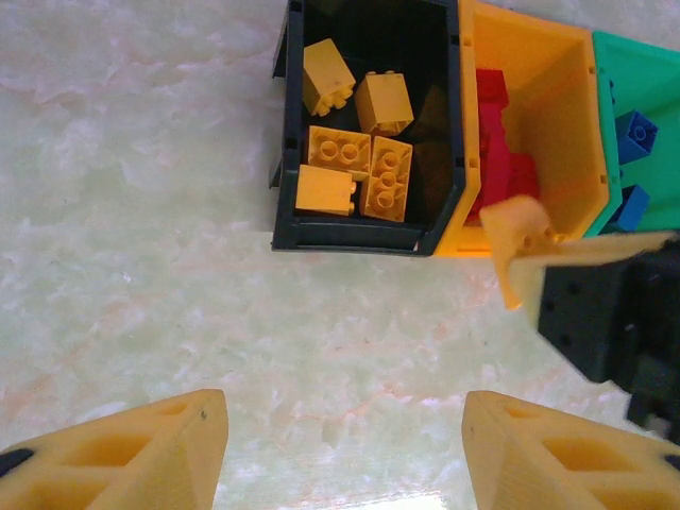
How should the jaws travel relative to themselves to get to the orange bin at pixel (542, 74)? Right by 168 millimetres, then up by 34 millimetres, then forward by 325 millimetres
